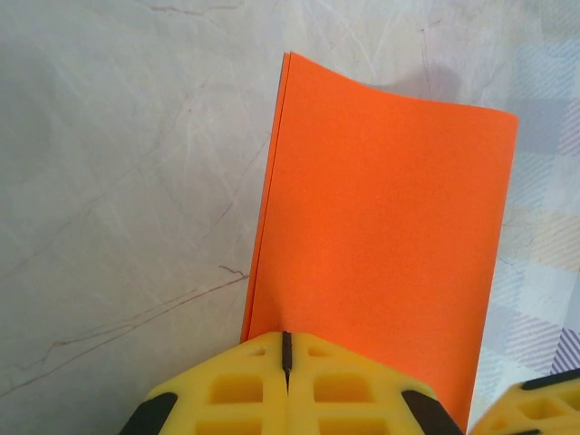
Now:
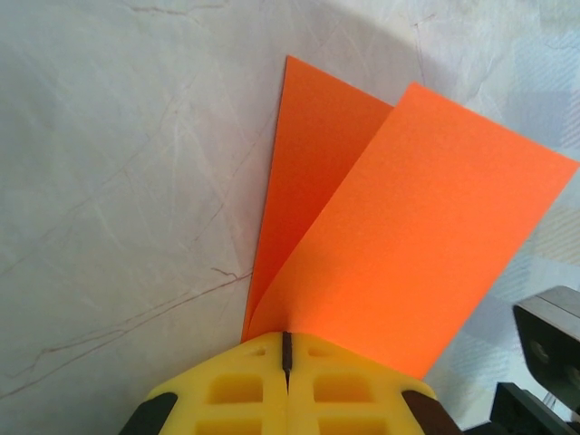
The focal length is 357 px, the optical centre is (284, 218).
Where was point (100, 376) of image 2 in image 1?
[108, 370]
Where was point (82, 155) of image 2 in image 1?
[98, 151]
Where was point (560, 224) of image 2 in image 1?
[556, 230]
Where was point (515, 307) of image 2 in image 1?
moved
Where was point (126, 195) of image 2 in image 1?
[139, 191]
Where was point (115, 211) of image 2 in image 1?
[128, 207]
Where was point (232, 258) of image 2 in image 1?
[239, 256]
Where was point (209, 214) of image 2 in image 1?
[219, 212]
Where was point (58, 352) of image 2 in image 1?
[69, 346]
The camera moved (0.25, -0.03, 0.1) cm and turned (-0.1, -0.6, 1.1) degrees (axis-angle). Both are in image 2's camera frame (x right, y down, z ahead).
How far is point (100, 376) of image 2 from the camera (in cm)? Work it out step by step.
In image 1: (108, 370)
Lens distortion: small
Without the rotation = (108, 370) rotated by (0.1, 0.6, -1.1) degrees = (116, 372)
Parallax in x = 116 - 100 = 16 px
Pixels from centre = 116 - 284 = -168 px
Depth = (focal length * move right - pixels from centre * move ahead) / parallax = (357 * 0.25 - (-168) * 0.1) / 16 = (89.25 - (-16.8)) / 16 = 106.05 / 16 = 6.6 cm
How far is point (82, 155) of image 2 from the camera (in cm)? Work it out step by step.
In image 1: (98, 151)
Lens distortion: small
Without the rotation = (98, 151) rotated by (0.1, 0.6, -1.1) degrees = (101, 154)
Parallax in x = 101 - 82 = 19 px
Pixels from centre = 101 - 284 = -183 px
Depth = (focal length * move right - pixels from centre * move ahead) / parallax = (357 * 0.25 - (-183) * 0.1) / 19 = (89.25 - (-18.3)) / 19 = 107.55 / 19 = 5.7 cm
